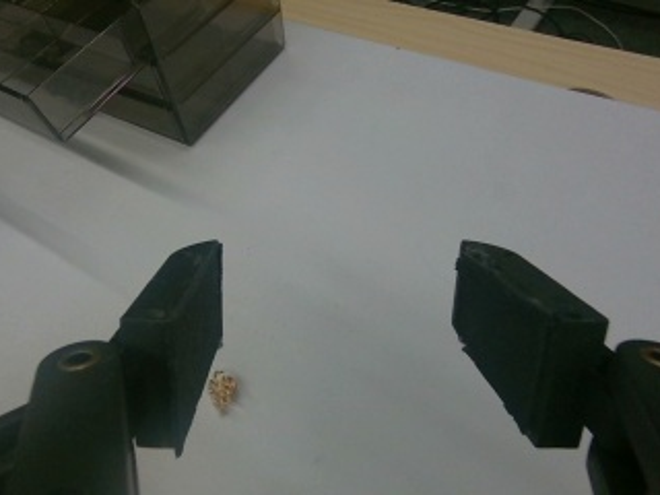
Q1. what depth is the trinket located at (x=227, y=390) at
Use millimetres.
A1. about 217 millimetres

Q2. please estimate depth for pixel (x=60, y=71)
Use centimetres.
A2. about 21.5 centimetres

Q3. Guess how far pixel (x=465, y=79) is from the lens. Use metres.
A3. about 0.338 metres

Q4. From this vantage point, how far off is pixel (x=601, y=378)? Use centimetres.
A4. about 7.2 centimetres

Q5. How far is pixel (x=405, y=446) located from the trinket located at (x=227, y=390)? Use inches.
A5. about 3.4 inches

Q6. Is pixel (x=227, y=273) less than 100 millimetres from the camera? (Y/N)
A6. N

